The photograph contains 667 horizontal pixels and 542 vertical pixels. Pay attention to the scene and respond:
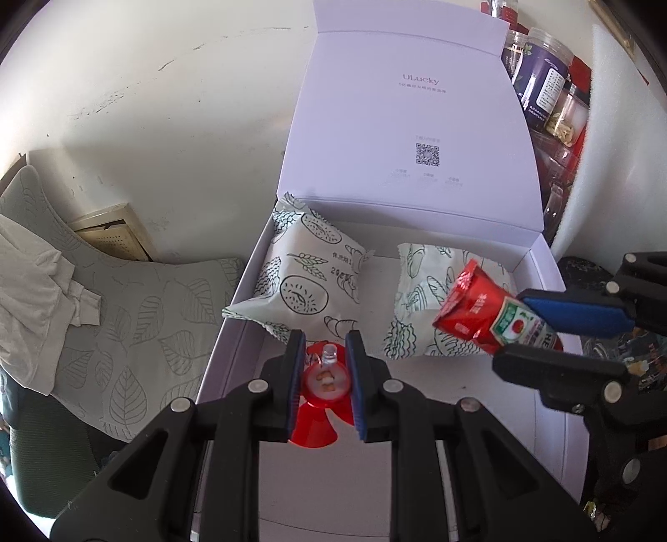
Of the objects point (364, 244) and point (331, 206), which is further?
point (364, 244)

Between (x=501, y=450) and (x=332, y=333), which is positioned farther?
(x=332, y=333)

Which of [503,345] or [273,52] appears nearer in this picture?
[503,345]

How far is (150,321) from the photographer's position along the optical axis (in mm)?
493

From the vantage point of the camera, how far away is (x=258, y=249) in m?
0.157

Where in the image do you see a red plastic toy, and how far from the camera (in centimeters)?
(321,396), 8.8 centimeters

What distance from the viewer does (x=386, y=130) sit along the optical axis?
17.9 centimetres

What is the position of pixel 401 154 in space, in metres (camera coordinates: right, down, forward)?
(0.057, -0.086, 0.176)

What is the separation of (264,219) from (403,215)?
0.427 meters

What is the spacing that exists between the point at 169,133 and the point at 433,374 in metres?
0.542

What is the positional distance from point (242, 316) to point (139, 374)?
0.502 meters

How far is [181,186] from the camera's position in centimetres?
47.2

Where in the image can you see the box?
(546,267)

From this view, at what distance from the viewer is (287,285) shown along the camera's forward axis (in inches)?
5.16

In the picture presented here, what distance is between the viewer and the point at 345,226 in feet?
0.644

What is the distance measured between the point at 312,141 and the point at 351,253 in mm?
98

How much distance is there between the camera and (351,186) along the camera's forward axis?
0.180 metres

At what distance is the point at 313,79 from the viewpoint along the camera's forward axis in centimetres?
19.4

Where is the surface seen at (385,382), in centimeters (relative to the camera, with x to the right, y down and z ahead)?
(2.1, 3.9, 8.0)
